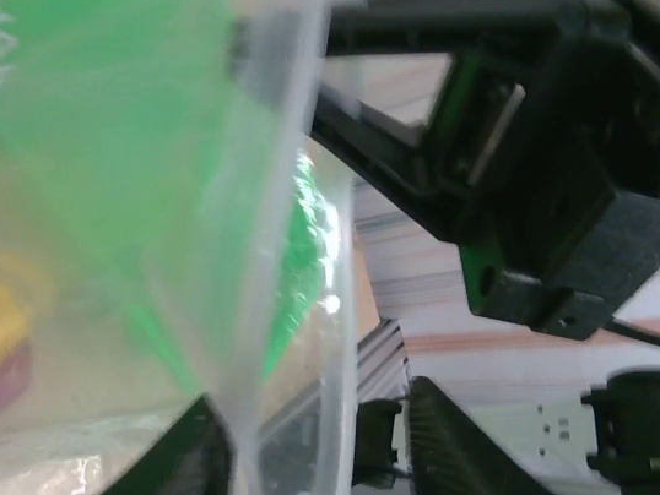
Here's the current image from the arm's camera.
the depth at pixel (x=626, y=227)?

about 0.096m

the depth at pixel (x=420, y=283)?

about 0.827m

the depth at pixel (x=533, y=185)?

about 0.121m

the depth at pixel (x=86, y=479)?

about 0.324m

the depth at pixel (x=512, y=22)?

about 0.103m

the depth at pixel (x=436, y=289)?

about 0.816m

